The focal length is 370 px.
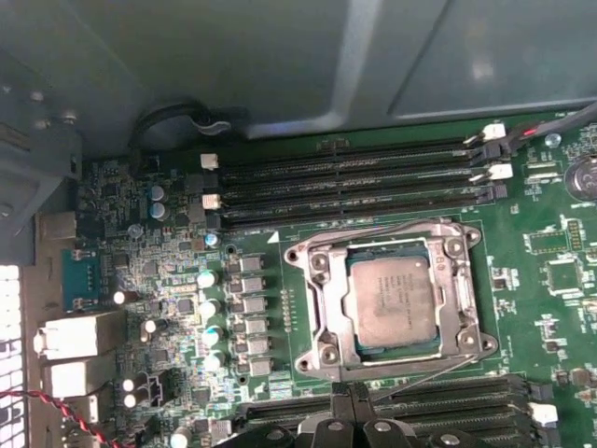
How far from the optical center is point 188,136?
0.619ft

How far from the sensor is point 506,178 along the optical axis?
197 mm

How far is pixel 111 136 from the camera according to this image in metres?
0.176

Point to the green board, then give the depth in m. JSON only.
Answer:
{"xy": [550, 318], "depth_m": 0.189}

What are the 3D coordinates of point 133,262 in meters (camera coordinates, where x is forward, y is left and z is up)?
(0.194, 0.087, -0.018)

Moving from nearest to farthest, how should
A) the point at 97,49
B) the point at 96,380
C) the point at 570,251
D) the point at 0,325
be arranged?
the point at 97,49 → the point at 0,325 → the point at 96,380 → the point at 570,251

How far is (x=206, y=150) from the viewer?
0.655 ft

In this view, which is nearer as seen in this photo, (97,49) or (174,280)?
(97,49)

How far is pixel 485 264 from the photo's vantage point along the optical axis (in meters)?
0.192

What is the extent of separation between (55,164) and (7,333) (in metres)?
0.072

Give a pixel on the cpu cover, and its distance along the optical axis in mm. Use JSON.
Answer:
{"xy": [457, 322], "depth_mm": 182}

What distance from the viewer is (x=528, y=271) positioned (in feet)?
0.628

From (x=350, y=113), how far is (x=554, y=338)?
156mm

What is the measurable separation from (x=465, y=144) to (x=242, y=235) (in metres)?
0.127

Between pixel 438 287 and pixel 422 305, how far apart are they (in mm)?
13

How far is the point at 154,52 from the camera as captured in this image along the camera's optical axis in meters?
0.122

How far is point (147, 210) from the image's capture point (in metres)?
0.197

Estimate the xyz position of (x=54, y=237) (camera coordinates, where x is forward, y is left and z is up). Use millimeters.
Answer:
(170, 114, -4)
